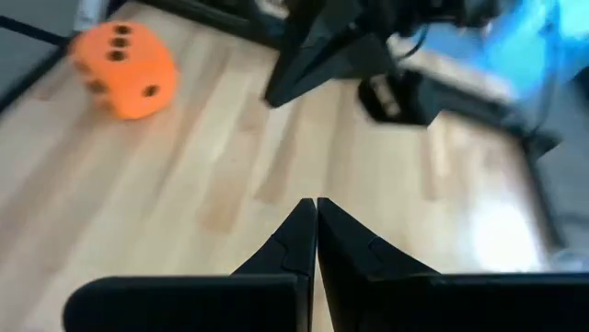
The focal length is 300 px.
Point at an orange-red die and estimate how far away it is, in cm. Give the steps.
Pixel: (123, 63)
Edge pixels: (88, 87), (165, 49)
Apparent size = sqrt((165 - 88)^2 + (87 - 49)^2) = 86 px
Physical size: about 9.4 cm
Depth = focal length * physical size / apparent size = 300 * 9.4 / 86 = 32.8 cm
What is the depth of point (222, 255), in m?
0.310
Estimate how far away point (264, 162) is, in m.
0.388
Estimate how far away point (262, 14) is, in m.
0.469
